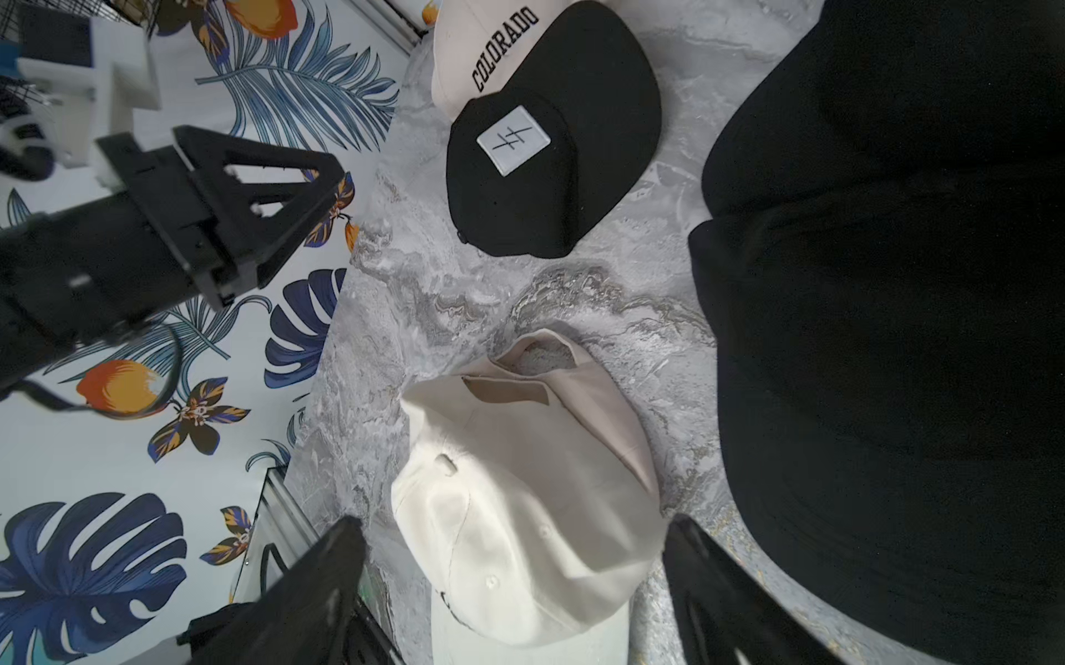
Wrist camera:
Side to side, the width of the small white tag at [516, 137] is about 0.049 meters.
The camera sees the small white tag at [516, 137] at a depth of 0.327 meters.
